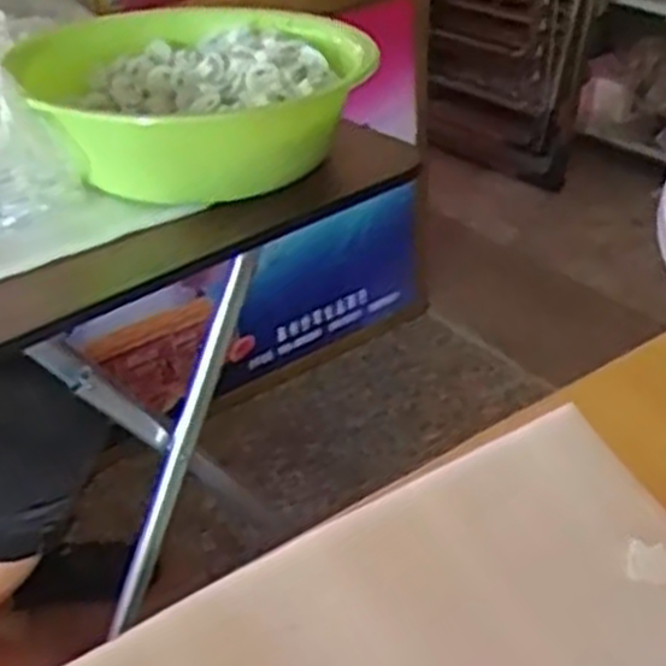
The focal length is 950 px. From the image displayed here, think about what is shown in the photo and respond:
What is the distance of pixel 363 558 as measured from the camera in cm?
44.7

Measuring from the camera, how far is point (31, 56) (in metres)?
0.961

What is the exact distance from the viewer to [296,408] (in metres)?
1.714

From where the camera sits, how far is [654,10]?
2.187 meters

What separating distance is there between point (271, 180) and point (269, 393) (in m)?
0.890

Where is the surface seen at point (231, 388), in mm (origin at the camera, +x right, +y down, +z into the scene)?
(-185, 102, 1745)

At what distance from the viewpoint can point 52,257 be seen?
2.681ft

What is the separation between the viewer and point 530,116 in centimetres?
228.9

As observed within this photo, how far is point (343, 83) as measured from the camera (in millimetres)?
854

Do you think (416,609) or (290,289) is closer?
(416,609)

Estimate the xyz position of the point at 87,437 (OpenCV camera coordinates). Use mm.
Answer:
(-242, 104, 942)

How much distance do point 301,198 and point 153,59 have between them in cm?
24.2

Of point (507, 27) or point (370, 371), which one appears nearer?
point (370, 371)

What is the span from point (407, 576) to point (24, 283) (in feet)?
1.589

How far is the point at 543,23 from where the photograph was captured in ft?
7.090

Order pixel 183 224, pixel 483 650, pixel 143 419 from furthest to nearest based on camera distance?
pixel 143 419 → pixel 183 224 → pixel 483 650

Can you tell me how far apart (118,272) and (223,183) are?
128mm

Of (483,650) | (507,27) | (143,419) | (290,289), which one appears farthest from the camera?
(507,27)

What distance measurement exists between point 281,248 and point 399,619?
1.177 m

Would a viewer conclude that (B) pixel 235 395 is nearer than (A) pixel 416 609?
No

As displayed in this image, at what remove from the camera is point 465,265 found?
6.283ft

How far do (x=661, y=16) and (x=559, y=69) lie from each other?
24.7cm

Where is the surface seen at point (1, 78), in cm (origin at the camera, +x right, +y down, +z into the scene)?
(-26.2, -20.0, 76.9)
